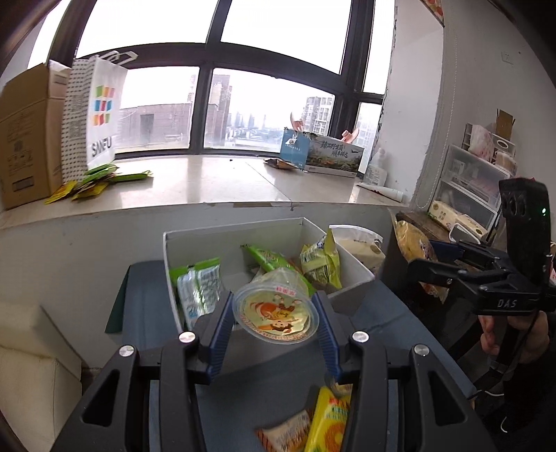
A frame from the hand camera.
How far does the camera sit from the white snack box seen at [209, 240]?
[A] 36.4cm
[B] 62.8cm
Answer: [A] 36.4cm
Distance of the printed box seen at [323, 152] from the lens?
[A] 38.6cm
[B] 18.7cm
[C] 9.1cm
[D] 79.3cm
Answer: [D] 79.3cm
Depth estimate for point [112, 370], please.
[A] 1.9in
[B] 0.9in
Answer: [A] 1.9in
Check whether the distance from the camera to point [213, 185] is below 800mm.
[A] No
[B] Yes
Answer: [B] Yes
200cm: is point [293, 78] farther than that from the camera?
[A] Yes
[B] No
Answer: [B] No
